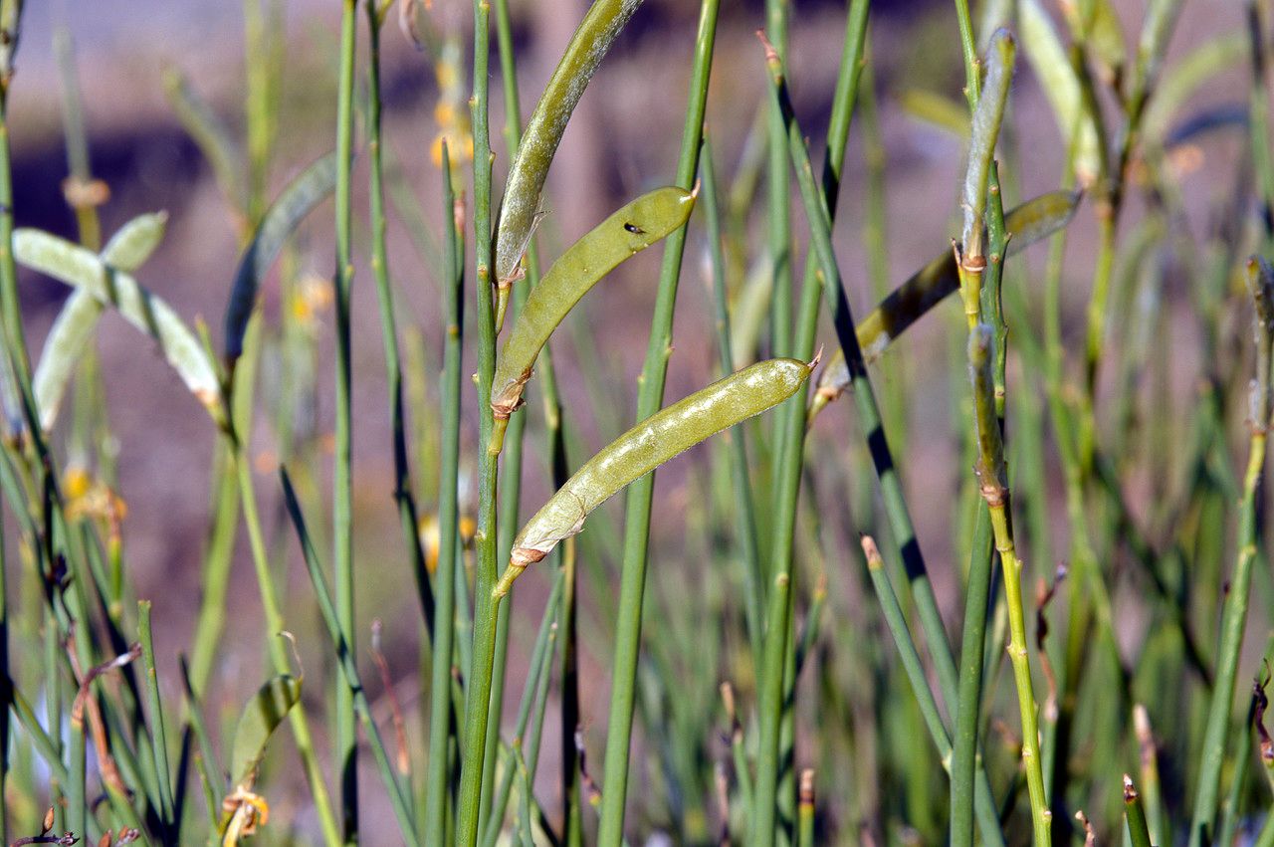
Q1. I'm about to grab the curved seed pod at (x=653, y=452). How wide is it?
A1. Just about 8 mm.

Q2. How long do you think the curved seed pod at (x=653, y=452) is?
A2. It measures roughly 72 mm.

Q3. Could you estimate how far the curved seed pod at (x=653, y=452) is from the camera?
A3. It's about 282 mm away.

